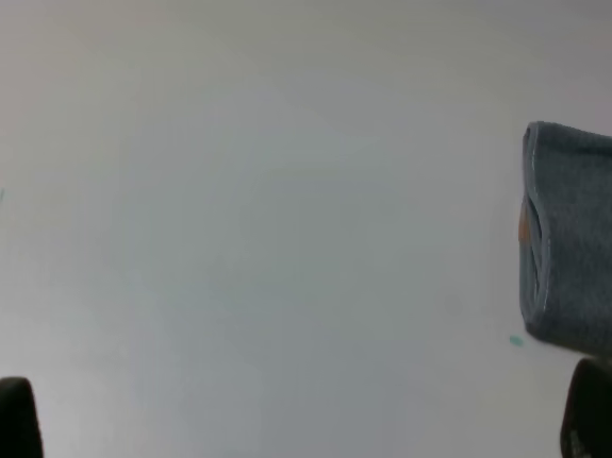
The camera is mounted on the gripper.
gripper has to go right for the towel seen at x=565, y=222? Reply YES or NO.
YES.

